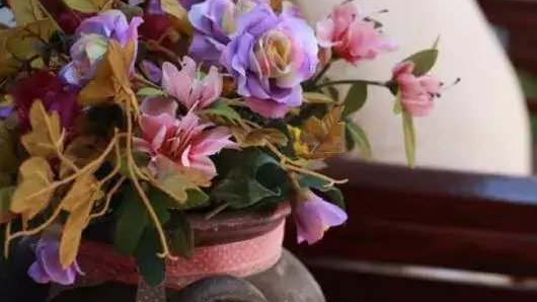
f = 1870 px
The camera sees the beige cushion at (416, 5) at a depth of 2.00 m.
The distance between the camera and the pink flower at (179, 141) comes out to 1.19 m.
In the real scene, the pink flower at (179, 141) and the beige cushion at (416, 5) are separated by 0.84 m, point to point.
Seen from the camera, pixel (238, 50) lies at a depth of 1.22 m.
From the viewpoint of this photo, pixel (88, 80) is 1.20 m away.
